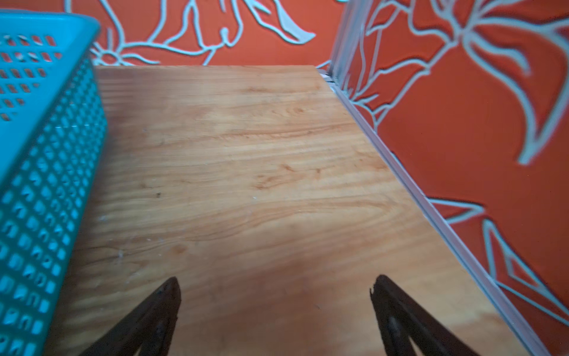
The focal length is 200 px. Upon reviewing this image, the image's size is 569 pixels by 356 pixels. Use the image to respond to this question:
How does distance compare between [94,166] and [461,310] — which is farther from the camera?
[94,166]

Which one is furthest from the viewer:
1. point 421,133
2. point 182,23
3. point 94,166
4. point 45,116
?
point 182,23

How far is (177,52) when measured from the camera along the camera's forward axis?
15.18 inches

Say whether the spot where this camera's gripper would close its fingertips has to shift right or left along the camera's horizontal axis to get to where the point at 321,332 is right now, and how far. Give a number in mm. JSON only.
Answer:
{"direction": "right", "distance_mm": 35}

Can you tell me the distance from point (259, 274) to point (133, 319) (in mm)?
114

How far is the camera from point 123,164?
0.222 m

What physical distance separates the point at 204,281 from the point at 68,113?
0.166 m

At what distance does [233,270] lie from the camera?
0.171 metres

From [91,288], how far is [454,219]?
40.6cm

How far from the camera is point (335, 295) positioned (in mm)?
169

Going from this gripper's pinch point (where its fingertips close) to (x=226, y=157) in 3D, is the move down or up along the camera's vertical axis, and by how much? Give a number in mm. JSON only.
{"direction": "up", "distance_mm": 67}

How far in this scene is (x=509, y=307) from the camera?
0.221m

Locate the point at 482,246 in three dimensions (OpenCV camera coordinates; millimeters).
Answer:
(257, 88, 250)

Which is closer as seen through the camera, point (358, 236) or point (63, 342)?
point (63, 342)

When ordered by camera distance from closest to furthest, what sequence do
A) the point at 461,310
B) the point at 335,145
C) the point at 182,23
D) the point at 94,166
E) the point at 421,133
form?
the point at 461,310
the point at 94,166
the point at 335,145
the point at 421,133
the point at 182,23

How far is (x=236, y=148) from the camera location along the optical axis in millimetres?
260

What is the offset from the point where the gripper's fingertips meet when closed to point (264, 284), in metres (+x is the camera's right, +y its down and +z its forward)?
(-0.010, 0.038, 0.073)

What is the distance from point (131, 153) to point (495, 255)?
17.57 inches

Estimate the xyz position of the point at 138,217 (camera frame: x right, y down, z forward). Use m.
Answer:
(-0.131, 0.041, 0.187)

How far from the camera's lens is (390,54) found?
35.0 centimetres

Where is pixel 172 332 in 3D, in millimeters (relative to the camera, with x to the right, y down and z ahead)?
(-46, 65, 87)

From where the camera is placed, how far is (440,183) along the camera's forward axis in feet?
0.951

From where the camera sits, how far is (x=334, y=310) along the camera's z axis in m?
0.162

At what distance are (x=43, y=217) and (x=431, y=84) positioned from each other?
0.430 m

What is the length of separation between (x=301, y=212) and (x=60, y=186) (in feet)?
0.647

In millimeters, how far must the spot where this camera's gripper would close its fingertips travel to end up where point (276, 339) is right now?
83

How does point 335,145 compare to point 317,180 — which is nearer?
point 317,180
